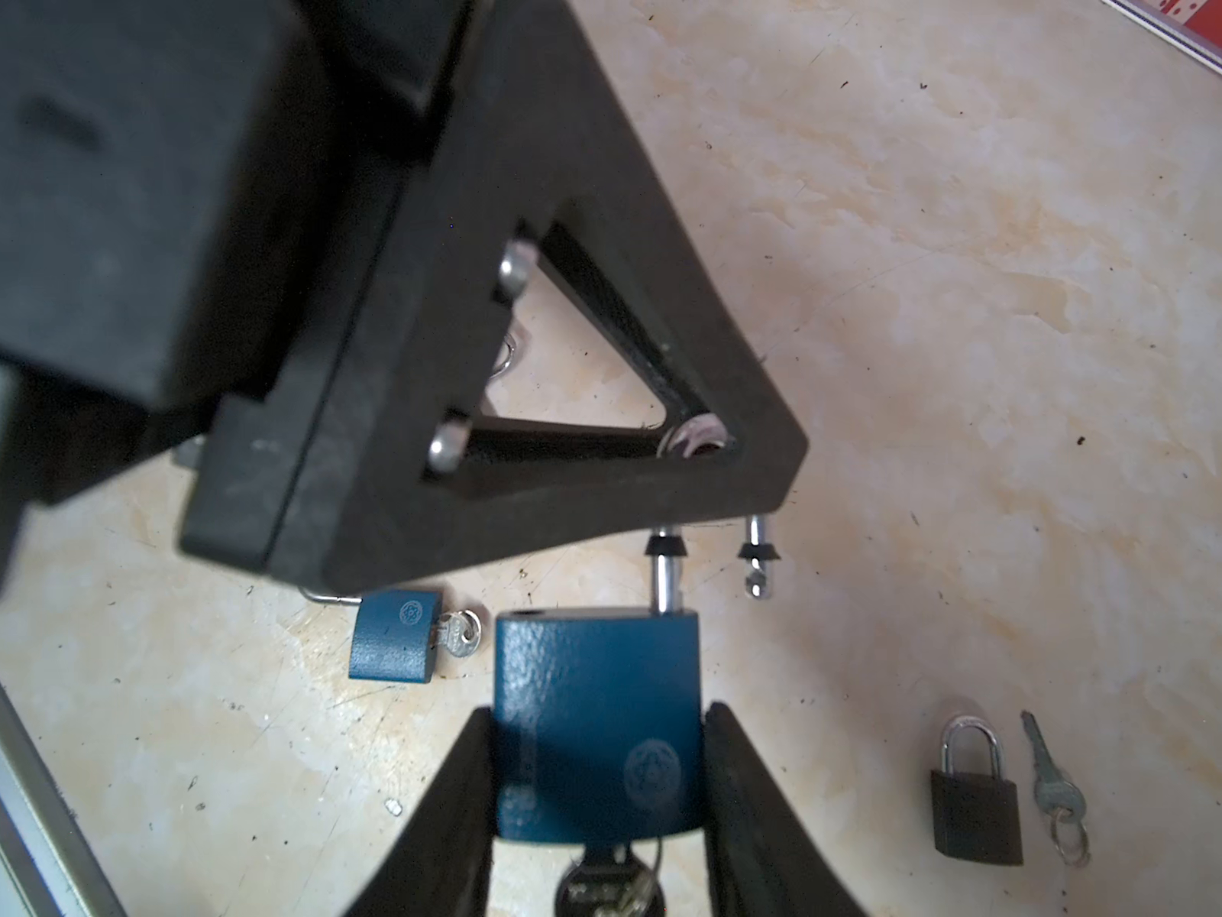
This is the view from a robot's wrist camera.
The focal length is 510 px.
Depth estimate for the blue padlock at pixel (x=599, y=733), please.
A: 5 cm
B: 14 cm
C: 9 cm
C
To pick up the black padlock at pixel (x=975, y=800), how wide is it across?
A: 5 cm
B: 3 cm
B
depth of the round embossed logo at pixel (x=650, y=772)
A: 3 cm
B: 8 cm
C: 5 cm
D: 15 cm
B
